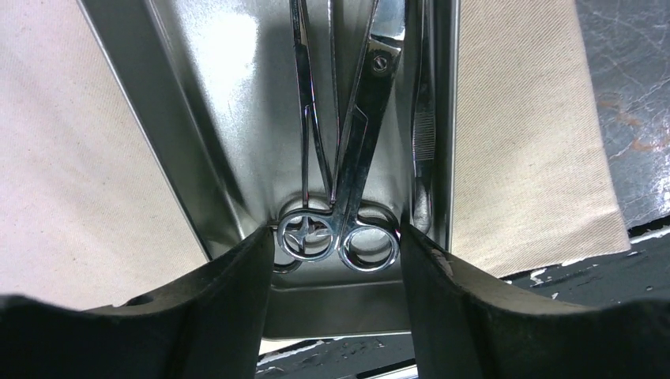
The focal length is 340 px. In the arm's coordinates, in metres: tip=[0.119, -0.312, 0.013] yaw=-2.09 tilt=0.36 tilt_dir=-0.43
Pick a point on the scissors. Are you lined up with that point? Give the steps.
Scissors: at (336, 223)
Going straight down, the gripper lands at: (335, 233)
Error right in the picture: about 0.000 m
Error up in the picture: about 0.008 m
Picture right, in the arm's axes = (cos(yaw), sin(yaw)) = (cos(-2.09), sin(-2.09)) = (-0.496, -0.868)
Picture up, in the arm's axes = (-sin(yaw), cos(yaw)) = (0.868, -0.496)
Move = error right * picture right + error up * picture up = 0.000 * (-0.496, -0.868) + 0.008 * (0.868, -0.496) = (0.007, -0.004) m
Goal = tip + move = (0.119, -0.312) + (0.007, -0.004) = (0.126, -0.316) m
Length of the move = sqrt(0.007^2 + (-0.004)^2) = 0.008 m
Lined up (within 0.02 m)? 0.008 < 0.02, so yes
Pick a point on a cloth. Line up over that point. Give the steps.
Cloth: at (99, 244)
Going straight down, the gripper lands at: (335, 233)
Error right in the picture: about -0.112 m
Error up in the picture: about -0.010 m
Picture right, in the arm's axes = (cos(yaw), sin(yaw)) = (cos(-2.09), sin(-2.09)) = (-0.496, -0.868)
Picture up, in the arm's axes = (-sin(yaw), cos(yaw)) = (0.868, -0.496)
Move = error right * picture right + error up * picture up = -0.112 * (-0.496, -0.868) + (-0.010) * (0.868, -0.496) = (0.047, 0.102) m
Goal = tip + move = (0.119, -0.312) + (0.047, 0.102) = (0.166, -0.210) m
Length of the move = sqrt(0.047^2 + 0.102^2) = 0.112 m
Already lined up (within 0.02 m)? 0.112 >= 0.02, so no
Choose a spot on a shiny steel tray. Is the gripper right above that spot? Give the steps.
Shiny steel tray: at (198, 53)
Going straight down, the gripper lands at: (335, 233)
Error right in the picture: about -0.044 m
Error up in the picture: about 0.074 m
Picture right, in the arm's axes = (cos(yaw), sin(yaw)) = (cos(-2.09), sin(-2.09)) = (-0.496, -0.868)
Picture up, in the arm's axes = (-sin(yaw), cos(yaw)) = (0.868, -0.496)
Move = error right * picture right + error up * picture up = -0.044 * (-0.496, -0.868) + 0.074 * (0.868, -0.496) = (0.086, 0.001) m
Goal = tip + move = (0.119, -0.312) + (0.086, 0.001) = (0.205, -0.311) m
Length of the move = sqrt(0.086^2 + 0.001^2) = 0.086 m
Lined up (within 0.02 m)? 0.086 >= 0.02, so no
